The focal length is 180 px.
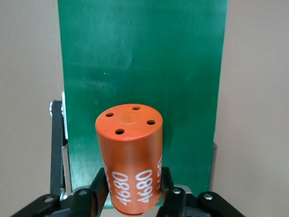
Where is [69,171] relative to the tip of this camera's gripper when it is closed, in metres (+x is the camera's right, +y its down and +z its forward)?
(-0.070, 0.002, 0.017)

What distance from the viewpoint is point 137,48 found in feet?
0.517

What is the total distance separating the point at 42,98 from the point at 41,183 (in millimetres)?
125

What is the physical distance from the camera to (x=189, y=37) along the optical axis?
158 millimetres

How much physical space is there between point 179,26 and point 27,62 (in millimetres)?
191

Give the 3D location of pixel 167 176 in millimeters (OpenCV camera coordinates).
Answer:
(17, 52, 138)

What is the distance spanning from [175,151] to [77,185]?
0.108 meters

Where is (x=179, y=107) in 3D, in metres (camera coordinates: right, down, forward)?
(0.033, -0.003, 0.173)

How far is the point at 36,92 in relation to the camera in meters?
0.227

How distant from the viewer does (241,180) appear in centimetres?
28.3

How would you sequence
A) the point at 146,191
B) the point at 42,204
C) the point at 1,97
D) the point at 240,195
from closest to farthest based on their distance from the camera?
the point at 42,204 < the point at 146,191 < the point at 1,97 < the point at 240,195

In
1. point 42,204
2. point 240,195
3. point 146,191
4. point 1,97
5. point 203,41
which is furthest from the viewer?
point 240,195

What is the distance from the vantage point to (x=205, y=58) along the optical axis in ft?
0.535

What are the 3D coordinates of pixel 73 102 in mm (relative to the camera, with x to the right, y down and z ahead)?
(-67, -8, 163)

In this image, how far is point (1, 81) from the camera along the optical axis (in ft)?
0.720

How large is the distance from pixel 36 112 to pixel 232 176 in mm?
308

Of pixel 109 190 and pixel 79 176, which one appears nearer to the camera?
pixel 109 190

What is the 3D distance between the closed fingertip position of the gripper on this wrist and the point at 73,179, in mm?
67

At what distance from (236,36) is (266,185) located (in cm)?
24.5

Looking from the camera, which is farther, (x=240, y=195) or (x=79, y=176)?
(x=240, y=195)

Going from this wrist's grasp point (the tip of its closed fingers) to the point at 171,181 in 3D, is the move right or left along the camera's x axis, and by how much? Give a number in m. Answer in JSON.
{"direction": "right", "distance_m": 0.029}

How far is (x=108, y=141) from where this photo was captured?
0.338 feet

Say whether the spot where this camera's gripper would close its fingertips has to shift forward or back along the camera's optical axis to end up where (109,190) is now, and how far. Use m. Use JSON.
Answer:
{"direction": "back", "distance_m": 0.031}

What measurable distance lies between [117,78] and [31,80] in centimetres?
13.5

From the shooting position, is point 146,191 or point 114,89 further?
point 114,89

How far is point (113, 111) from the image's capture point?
0.127 meters

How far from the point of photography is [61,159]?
0.192 m
